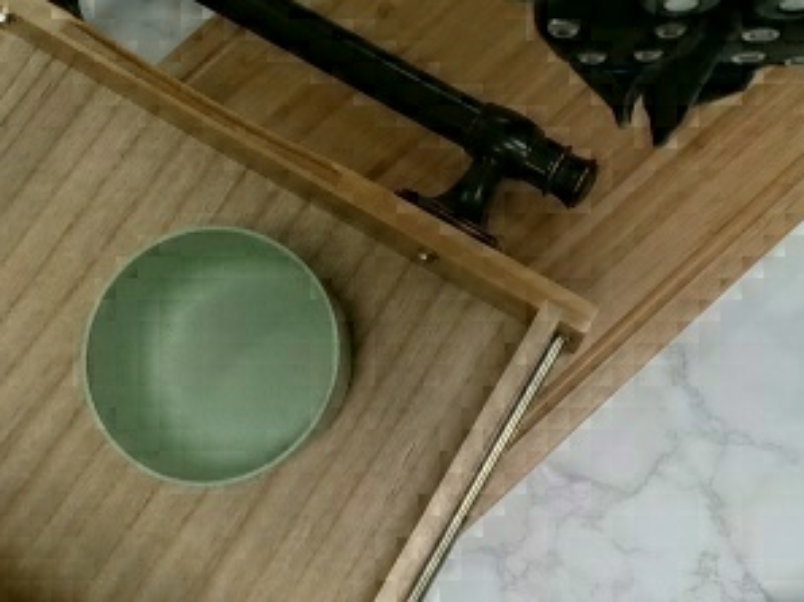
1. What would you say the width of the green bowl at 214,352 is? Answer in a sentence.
For the green bowl at 214,352, the width is 11 cm.
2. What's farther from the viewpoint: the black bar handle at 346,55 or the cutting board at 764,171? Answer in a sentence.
Depth comparison of the black bar handle at 346,55 and the cutting board at 764,171: the farther is the cutting board.
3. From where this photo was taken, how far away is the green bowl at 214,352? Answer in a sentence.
The green bowl at 214,352 sits 42 cm from the camera.
